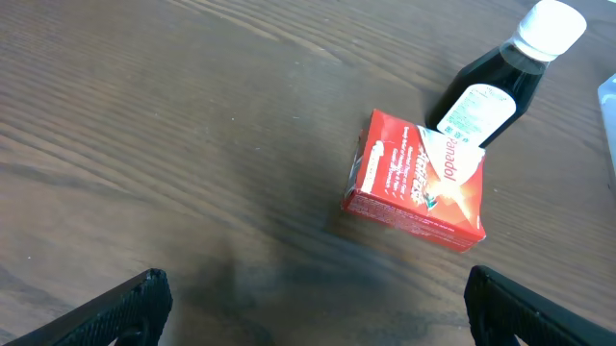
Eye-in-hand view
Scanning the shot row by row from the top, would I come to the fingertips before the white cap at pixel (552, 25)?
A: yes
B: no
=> B
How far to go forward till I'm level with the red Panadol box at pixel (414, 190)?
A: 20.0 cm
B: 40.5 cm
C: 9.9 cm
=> C
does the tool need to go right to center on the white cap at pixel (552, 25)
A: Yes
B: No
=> A
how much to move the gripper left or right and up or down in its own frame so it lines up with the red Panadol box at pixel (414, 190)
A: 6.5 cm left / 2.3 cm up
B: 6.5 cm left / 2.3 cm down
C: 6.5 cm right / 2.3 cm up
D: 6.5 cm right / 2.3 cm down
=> D
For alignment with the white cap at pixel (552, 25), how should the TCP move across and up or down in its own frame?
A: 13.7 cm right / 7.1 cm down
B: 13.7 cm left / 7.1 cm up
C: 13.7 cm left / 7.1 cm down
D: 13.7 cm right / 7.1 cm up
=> D
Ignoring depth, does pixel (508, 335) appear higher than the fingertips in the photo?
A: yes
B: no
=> B
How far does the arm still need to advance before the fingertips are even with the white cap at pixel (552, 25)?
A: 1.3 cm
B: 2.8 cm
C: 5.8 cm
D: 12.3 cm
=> D
